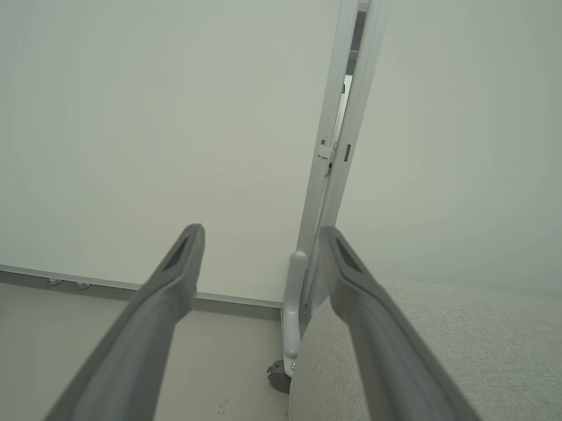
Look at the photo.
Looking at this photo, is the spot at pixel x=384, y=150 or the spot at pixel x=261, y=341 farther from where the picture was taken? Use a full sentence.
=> Given the spot at pixel x=384, y=150 and the spot at pixel x=261, y=341, the farther one from the lens is the spot at pixel x=261, y=341.
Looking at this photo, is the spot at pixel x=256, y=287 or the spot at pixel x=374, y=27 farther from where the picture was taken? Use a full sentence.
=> Given the spot at pixel x=256, y=287 and the spot at pixel x=374, y=27, the farther one from the lens is the spot at pixel x=256, y=287.
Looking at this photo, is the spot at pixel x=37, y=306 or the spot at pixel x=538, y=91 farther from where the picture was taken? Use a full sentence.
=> Given the spot at pixel x=37, y=306 and the spot at pixel x=538, y=91, the farther one from the lens is the spot at pixel x=37, y=306.
